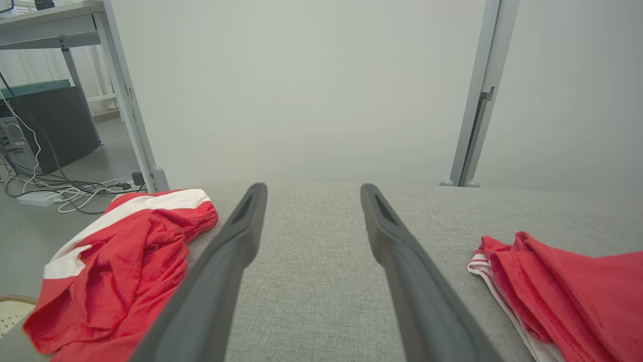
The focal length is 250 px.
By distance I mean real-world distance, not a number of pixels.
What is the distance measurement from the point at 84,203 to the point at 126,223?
1227 mm

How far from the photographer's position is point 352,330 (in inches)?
7.94

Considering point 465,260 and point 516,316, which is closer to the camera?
point 516,316

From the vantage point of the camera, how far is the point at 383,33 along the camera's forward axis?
23.13 inches

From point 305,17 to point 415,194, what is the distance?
504mm

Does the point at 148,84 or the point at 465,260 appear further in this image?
the point at 148,84

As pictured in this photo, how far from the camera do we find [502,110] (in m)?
0.62

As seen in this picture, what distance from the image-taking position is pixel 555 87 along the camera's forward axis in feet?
1.89

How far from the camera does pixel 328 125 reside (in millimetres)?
705

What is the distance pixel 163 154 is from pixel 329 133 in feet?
1.92

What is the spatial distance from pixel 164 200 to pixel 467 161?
73.5 centimetres

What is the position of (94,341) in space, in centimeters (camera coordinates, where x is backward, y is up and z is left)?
(-19.0, -13.7, 18.7)

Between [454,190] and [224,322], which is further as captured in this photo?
[454,190]

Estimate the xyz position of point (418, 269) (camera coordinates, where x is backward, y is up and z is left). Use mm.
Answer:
(-66, -26, -26)

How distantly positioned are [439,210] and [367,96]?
0.40 meters

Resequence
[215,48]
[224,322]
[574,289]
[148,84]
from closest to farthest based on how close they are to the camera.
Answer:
[224,322]
[574,289]
[215,48]
[148,84]

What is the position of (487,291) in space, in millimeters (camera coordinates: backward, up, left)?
(-225, -109, -155)

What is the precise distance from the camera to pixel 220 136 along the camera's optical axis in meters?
0.77

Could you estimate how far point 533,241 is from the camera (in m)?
0.22

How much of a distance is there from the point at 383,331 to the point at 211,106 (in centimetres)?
73.8

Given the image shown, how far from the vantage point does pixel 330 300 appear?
0.23 meters

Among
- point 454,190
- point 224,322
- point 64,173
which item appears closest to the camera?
point 224,322

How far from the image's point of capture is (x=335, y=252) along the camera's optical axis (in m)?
0.28
